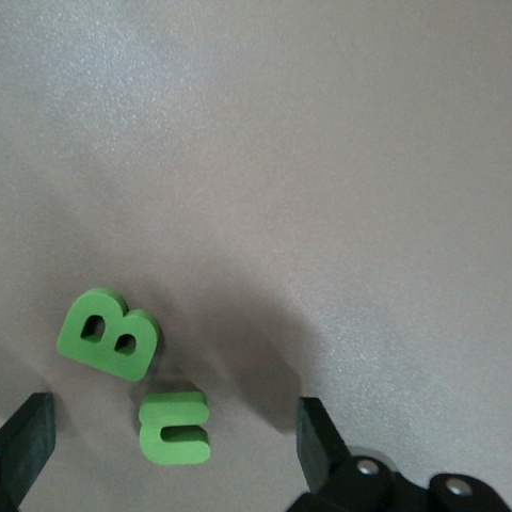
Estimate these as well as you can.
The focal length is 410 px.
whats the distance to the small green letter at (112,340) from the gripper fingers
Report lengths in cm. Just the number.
4.9
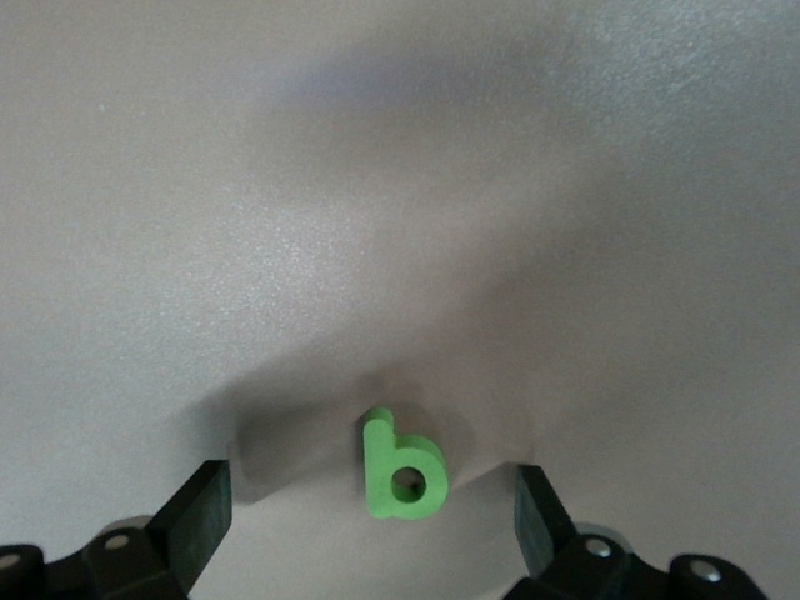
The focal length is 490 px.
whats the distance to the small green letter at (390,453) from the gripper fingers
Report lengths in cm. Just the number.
3.2
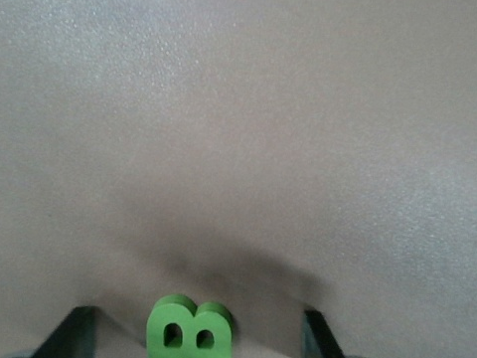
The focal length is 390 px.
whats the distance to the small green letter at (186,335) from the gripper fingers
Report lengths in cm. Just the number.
2.6
